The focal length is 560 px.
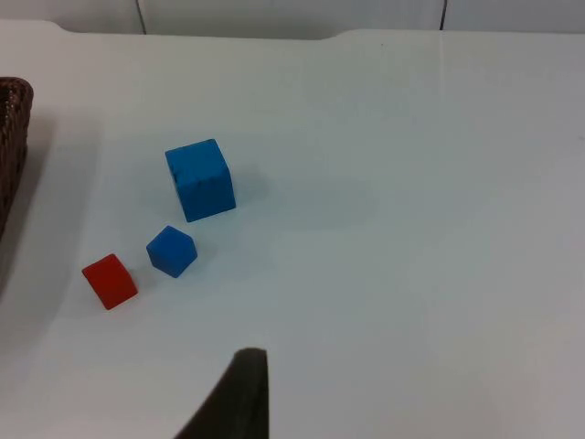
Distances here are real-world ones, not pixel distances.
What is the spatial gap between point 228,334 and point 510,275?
0.24 metres

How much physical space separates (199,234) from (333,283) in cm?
13.4

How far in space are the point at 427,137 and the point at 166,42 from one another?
367 millimetres

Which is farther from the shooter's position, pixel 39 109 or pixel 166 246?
pixel 39 109

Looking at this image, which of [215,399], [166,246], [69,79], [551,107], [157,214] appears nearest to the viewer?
[215,399]

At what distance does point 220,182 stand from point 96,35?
0.38m

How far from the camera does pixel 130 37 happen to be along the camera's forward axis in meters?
0.74

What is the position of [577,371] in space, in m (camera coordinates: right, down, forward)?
(0.209, 0.100, 0.412)

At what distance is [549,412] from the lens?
15.48 inches

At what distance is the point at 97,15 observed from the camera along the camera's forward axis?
76.3 centimetres

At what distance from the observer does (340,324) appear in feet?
1.46

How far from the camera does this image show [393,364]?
0.42 meters

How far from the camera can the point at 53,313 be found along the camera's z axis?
18.30 inches

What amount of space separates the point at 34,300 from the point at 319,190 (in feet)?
0.89

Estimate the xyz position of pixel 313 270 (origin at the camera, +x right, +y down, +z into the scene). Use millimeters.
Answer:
(20, 30, 482)

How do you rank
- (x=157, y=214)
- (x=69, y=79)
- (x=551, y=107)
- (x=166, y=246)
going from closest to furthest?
(x=166, y=246) < (x=157, y=214) < (x=551, y=107) < (x=69, y=79)

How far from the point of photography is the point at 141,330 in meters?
0.45

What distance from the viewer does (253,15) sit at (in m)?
0.74

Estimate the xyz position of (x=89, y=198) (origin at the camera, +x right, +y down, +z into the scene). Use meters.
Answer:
(-0.198, -0.037, 0.550)

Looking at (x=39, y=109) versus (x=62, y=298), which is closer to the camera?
(x=62, y=298)

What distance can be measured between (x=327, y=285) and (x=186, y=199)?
0.15m

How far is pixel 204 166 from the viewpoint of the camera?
49.9cm

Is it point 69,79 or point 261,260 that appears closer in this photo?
point 261,260
